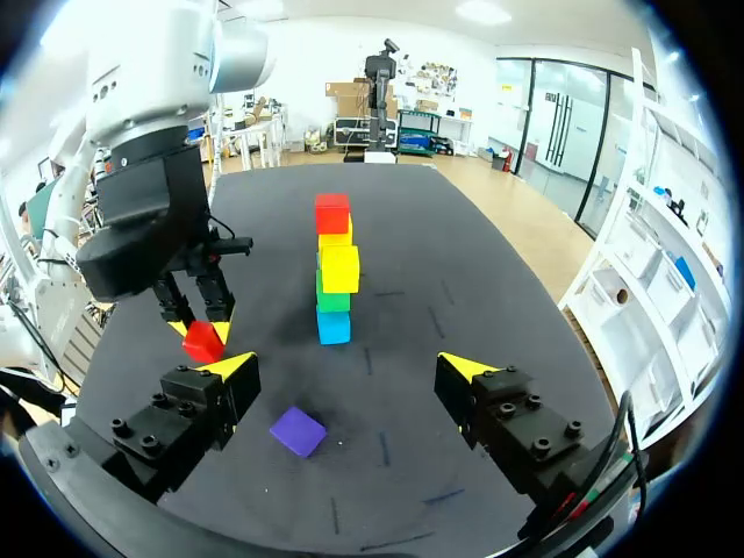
**Question:** The top red cube @ (331, 214) width (meters)? Return JSON.
**Answer:** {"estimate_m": 0.031}

**Question:** The top red cube @ (331, 214) — depth (meters)? Return JSON.
**Answer:** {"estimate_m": 0.217}

